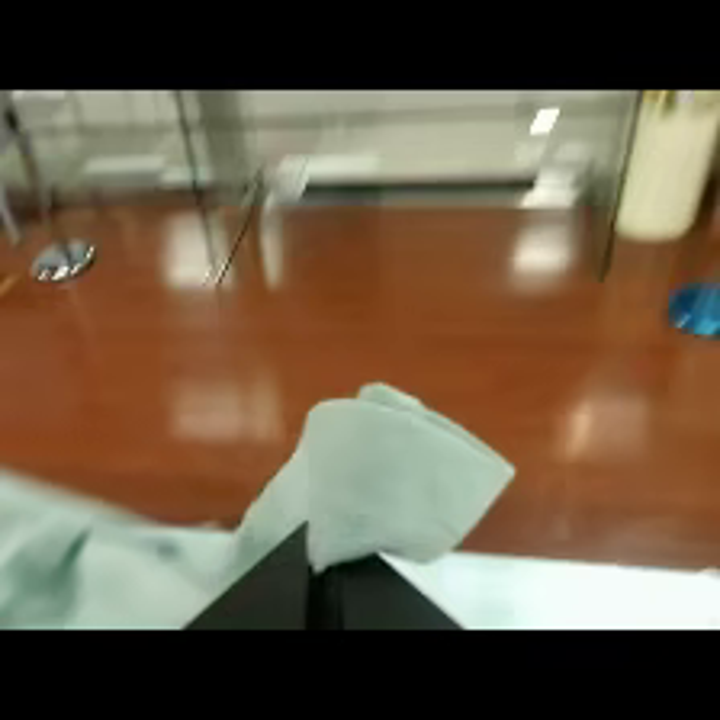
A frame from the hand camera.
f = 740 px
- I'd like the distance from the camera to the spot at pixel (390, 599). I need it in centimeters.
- 14.3 cm
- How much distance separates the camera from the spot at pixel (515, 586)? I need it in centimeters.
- 82.4 cm
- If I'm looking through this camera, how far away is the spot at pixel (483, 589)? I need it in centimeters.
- 82.2 cm
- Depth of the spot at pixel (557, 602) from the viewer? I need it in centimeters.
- 80.7 cm
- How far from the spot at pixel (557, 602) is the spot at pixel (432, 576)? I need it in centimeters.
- 13.7 cm
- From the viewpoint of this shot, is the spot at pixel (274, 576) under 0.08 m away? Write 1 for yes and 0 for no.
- 0
